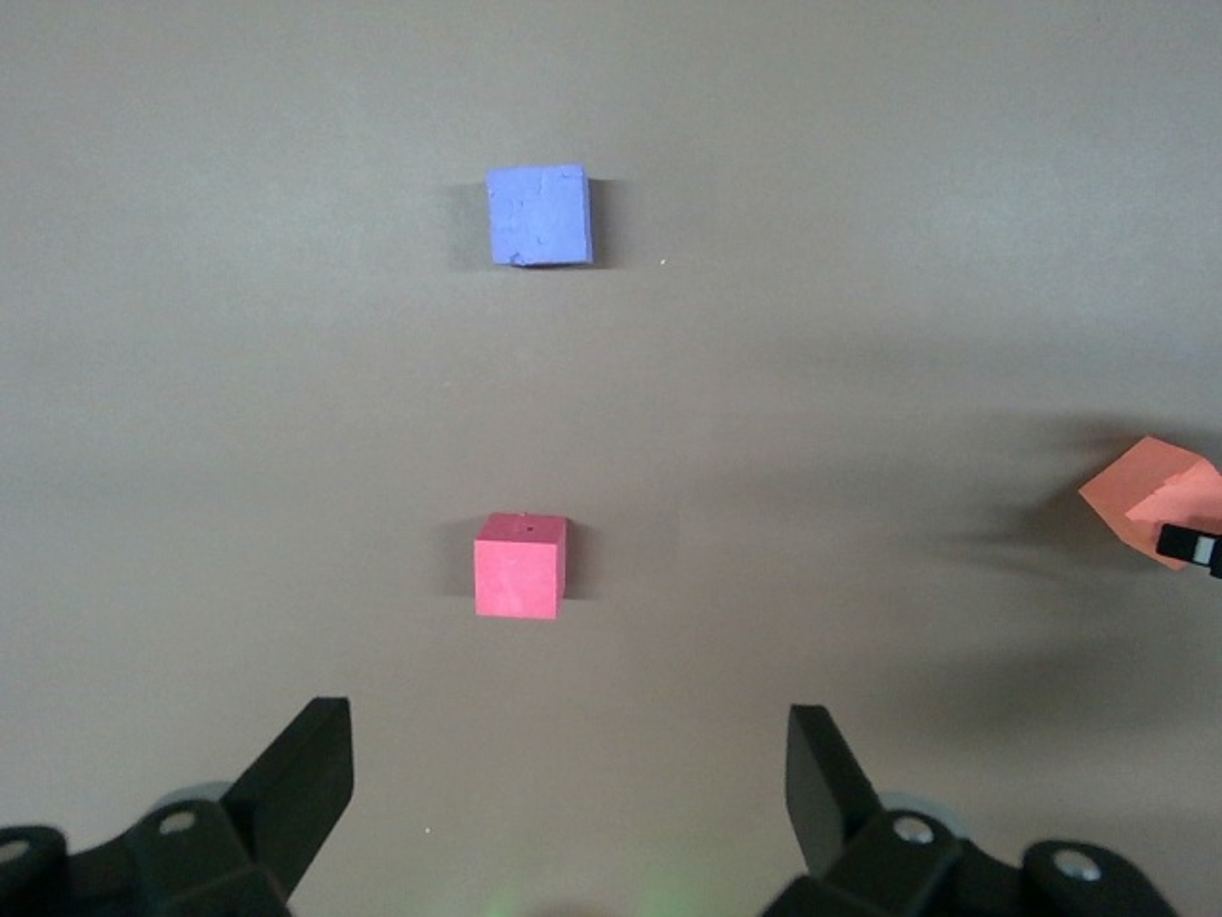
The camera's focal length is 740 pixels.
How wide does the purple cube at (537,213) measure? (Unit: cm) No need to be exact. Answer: 6
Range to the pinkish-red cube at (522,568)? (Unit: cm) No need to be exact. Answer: 53
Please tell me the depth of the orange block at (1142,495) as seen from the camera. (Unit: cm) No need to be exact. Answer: 50
